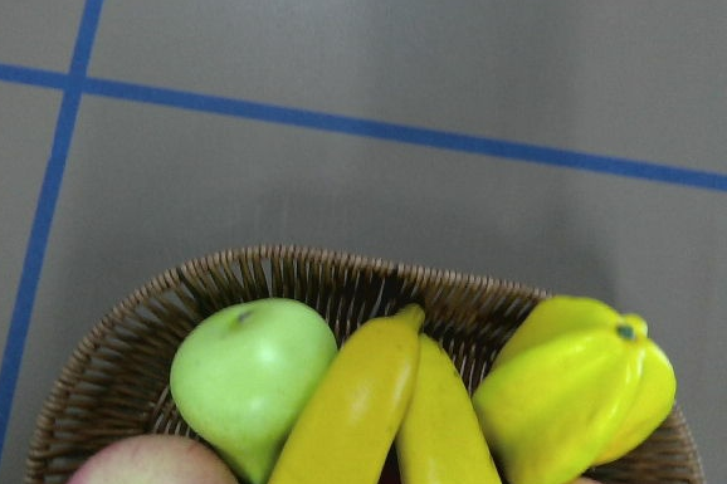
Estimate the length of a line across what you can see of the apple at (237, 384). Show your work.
Physical span ≈ 6.6 cm
Edges: (208, 441), (284, 298)
Apparent span = √((284 − 208)² + (441 − 298)²) = 162 px
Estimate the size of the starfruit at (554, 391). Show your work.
Physical span ≈ 7.7 cm
Edges: (482, 428), (653, 343)
Apparent span = √((653 − 482)² + (428 − 343)²) = 191 px
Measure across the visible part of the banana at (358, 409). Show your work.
Physical span ≈ 3.4 cm
Edges: (315, 391), (398, 426)
Apparent span = √((398 − 315)² + (426 − 391)²) = 90 px
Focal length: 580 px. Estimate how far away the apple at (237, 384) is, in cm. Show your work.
Depth = focal length × physical span ÷ apparent span = 580 × 6.6 ÷ 162 = 23.6 cm
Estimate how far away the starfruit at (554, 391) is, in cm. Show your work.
Depth = focal length × physical span ÷ apparent span = 580 × 7.7 ÷ 191 = 23.4 cm
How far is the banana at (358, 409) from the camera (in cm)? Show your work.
Depth = focal length × physical span ÷ apparent span = 580 × 3.4 ÷ 90 = 21.9 cm
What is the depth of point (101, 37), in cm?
32.9
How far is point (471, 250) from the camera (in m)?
0.318
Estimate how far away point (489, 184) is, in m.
0.322
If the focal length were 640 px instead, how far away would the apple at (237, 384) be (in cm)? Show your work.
Depth = focal length × physical span ÷ apparent span = 640 × 6.6 ÷ 162 = 26.1 cm
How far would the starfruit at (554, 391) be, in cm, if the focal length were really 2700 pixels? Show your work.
Depth = focal length × physical span ÷ apparent span = 2700 × 7.7 ÷ 191 = 108.8 cm
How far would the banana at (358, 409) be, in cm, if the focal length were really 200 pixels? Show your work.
Depth = focal length × physical span ÷ apparent span = 200 × 3.4 ÷ 90 = 7.6 cm
